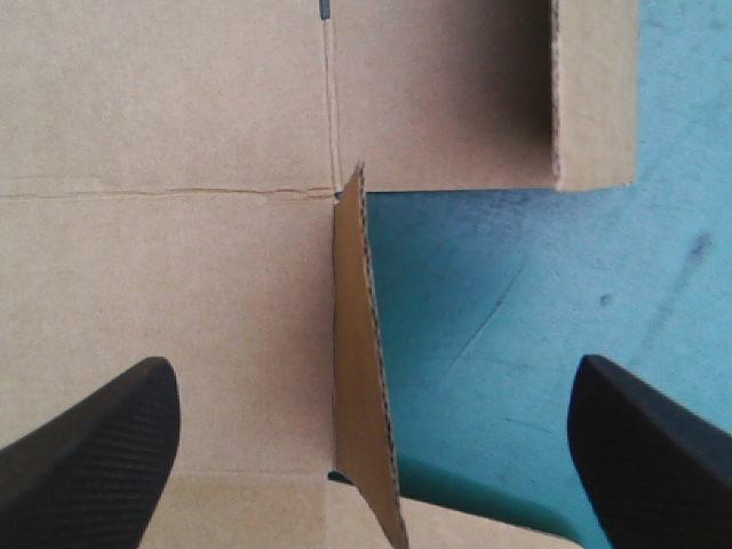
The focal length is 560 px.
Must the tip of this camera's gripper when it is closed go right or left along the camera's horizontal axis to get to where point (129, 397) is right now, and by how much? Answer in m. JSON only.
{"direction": "left", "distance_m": 0.043}

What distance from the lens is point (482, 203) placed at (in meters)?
0.21

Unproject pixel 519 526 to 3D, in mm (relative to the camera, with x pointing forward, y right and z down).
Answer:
(214, 58, 104)

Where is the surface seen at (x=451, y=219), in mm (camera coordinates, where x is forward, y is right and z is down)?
(209, 32, -11)

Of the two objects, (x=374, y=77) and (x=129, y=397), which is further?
(x=374, y=77)

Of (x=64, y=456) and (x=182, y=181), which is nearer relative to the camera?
(x=64, y=456)

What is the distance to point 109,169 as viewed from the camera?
0.688ft

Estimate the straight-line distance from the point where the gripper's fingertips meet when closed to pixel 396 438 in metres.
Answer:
0.10

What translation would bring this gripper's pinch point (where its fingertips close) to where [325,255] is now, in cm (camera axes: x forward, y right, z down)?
(8.7, -1.6, -2.9)

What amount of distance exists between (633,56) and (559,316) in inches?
3.66

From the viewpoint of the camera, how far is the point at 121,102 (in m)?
0.21

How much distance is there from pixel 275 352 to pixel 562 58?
14.7 centimetres

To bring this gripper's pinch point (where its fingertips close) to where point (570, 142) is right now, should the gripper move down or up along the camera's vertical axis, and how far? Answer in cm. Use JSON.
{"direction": "up", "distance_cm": 5.4}

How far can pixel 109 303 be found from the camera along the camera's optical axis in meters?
0.21

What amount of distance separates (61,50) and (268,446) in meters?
0.17

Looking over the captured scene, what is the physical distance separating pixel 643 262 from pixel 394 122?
4.06 inches

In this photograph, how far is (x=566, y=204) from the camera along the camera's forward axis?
0.673ft

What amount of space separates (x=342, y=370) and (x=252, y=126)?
9.3 cm

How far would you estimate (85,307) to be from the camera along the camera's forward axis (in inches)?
8.45

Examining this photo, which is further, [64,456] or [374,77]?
[374,77]

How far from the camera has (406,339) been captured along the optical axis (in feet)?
0.70

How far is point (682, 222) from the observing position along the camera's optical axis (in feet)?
0.67

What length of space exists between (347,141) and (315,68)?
2.8 centimetres

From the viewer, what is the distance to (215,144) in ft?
0.68

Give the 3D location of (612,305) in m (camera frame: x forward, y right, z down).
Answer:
(0.207, 0.090, 0.021)
